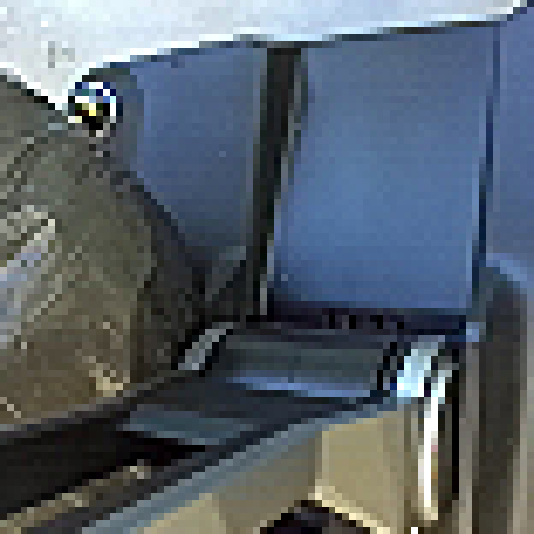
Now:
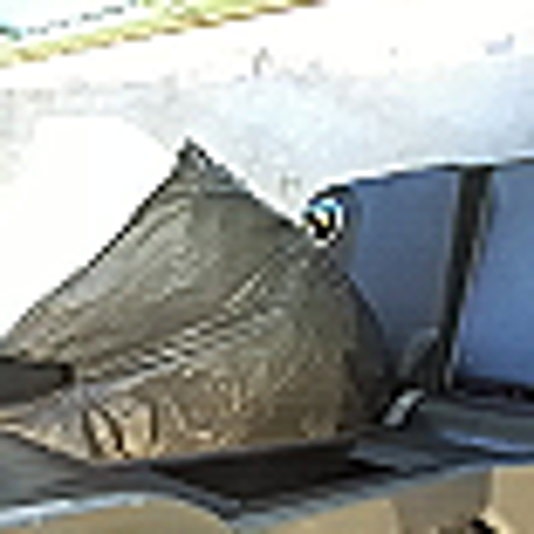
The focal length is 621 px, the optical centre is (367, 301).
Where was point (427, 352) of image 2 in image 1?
[235, 275]
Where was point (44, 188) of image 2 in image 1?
out of view
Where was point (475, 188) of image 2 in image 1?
[284, 71]
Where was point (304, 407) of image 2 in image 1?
[44, 364]
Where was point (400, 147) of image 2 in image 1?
[196, 34]
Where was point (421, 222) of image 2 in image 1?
[216, 114]
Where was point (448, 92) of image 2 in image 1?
out of view
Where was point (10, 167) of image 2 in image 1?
out of view
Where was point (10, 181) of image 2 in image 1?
out of view
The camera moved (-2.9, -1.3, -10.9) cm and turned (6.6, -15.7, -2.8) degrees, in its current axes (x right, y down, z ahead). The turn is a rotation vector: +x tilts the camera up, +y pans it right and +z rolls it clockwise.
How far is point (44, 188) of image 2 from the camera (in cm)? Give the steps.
Same point in image 1: out of view, so can't triangulate
Depth ≈ 186.6 cm
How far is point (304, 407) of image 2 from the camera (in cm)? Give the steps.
Same point in image 1: (44, 364)
Lens distortion: small
Without the rotation = (44, 364) rotated by (-6.6, 15.7, 2.8) degrees = (230, 417)
Parallax in x = 230 - 304 = -74 px
Pixels from centre = 230 - 367 = -137 px
Depth = (focal length * move right - pixels from centre * move ahead) / parallax = (621 * (-2.9) - (-137) * (-10.9)) / (-74) = (-1800.9 - 1493.3) / (-74) = -3294.2 / (-74) = 44.5 cm
